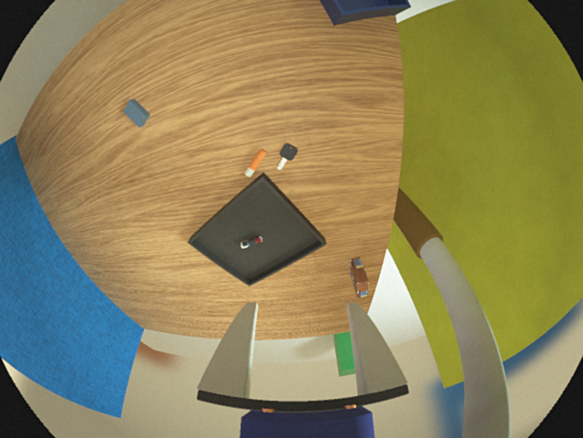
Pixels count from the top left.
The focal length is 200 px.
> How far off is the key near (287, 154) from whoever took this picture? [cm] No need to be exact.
About 32 cm.
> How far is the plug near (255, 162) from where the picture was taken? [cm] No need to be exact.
About 32 cm.
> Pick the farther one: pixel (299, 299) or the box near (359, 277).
Pixel (299, 299).
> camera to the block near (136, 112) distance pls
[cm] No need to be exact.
About 24 cm.
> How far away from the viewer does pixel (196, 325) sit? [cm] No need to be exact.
About 71 cm.
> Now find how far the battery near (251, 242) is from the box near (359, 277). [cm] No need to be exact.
About 25 cm.
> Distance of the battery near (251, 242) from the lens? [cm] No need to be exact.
About 41 cm.
